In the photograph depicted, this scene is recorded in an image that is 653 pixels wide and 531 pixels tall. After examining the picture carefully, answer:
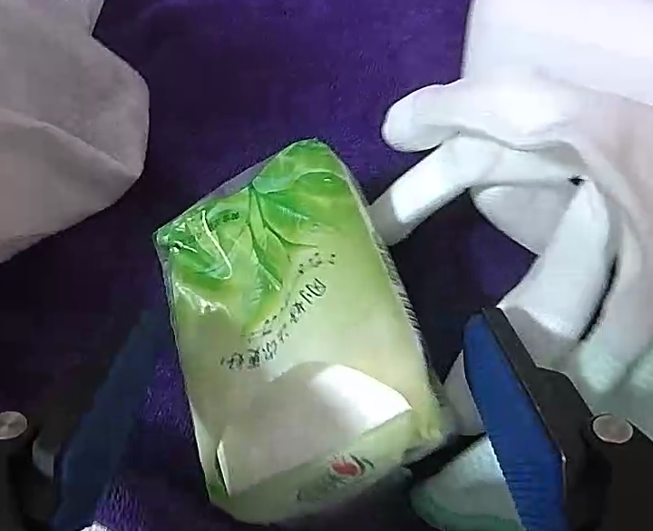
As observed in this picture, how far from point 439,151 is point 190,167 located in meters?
0.082

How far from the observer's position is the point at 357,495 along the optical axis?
4.52 inches

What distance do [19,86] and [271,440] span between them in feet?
0.412

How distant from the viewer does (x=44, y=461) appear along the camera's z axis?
0.071 metres

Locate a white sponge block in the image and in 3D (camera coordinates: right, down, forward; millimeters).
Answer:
[615,44], at (67, -47, 107)

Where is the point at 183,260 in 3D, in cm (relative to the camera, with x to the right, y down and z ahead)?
(-3.5, -0.1, 13.4)

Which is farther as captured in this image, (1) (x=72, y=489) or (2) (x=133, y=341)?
(2) (x=133, y=341)

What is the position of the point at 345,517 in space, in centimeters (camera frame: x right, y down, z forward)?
(0.5, 5.9, 11.9)

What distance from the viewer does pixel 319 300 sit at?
119 millimetres

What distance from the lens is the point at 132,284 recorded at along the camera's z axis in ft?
0.518

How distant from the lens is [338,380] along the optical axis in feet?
0.372

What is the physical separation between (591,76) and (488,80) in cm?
2.5

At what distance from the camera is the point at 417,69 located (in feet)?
0.551

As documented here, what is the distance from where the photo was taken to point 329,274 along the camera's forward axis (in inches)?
4.66

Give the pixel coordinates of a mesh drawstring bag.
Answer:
[25,98]

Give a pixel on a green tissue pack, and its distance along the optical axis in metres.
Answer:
(298, 325), 0.120 metres

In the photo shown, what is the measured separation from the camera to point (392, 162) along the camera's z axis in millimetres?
159

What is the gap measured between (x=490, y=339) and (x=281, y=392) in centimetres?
4.5

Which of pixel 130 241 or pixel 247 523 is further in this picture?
pixel 130 241

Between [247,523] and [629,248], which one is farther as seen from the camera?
[247,523]
